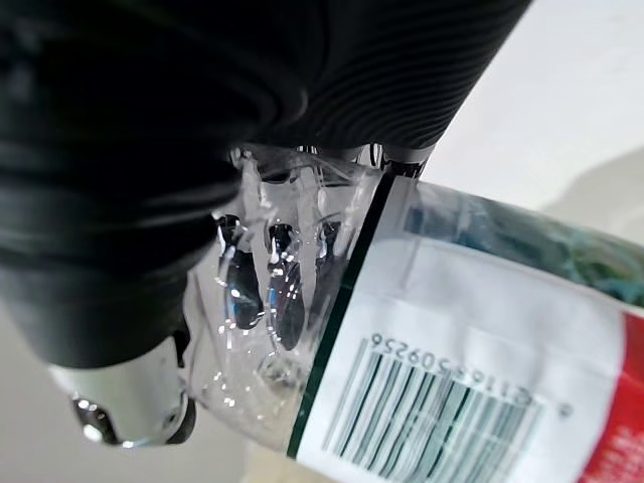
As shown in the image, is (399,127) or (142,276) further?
(399,127)

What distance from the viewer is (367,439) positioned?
6.8 cm

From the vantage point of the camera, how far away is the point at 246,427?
82 mm

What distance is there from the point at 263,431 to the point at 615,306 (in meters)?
0.086

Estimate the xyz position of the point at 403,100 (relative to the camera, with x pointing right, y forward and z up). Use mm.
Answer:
(19, 64, 33)

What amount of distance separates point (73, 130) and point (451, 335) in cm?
7.3

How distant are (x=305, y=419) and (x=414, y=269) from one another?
0.043m

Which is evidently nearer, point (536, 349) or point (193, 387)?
point (536, 349)

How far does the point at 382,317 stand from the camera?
0.217 feet

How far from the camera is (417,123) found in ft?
0.241

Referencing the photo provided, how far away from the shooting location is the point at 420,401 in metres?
0.064

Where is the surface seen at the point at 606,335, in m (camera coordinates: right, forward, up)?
(0.060, 0.060, -0.017)

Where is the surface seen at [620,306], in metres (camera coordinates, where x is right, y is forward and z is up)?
(0.065, 0.062, -0.011)

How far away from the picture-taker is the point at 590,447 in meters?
0.058

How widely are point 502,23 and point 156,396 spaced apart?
0.104 m

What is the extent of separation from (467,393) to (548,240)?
41 mm

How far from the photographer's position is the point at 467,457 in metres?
0.063

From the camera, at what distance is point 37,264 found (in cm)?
4.7

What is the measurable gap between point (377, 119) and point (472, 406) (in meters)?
0.066

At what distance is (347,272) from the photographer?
0.229 ft
